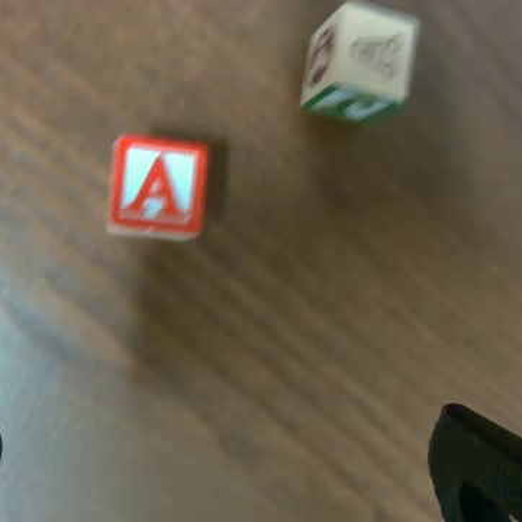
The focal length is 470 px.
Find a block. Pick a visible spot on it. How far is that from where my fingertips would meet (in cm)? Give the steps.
Where the fingertips would meet: pixel (206, 428), depth ≈ 9.5 cm
Block: pixel (363, 42), depth ≈ 16.7 cm
Forward = object depth − fingertip depth = 16.7 − 9.5 = 7.2 cm
Right of the fingertips ≈ 5.5 cm
Down from the fingertips ≈ -11.2 cm
Distance = √(forward² + right² + down²) = √(7.2² + 5.5² + (-11.2)²) = 14.4 cm
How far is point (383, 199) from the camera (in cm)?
20.3
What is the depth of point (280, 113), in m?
0.193
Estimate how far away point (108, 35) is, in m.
0.178
